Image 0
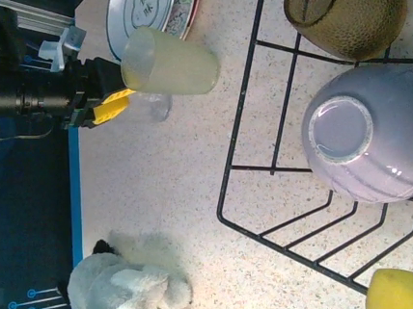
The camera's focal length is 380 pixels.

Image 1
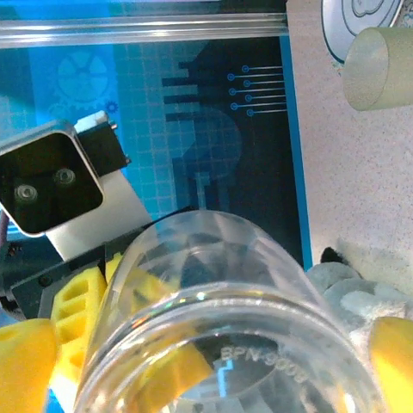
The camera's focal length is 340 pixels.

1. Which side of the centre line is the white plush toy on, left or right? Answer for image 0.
left
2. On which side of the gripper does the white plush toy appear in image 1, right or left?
right
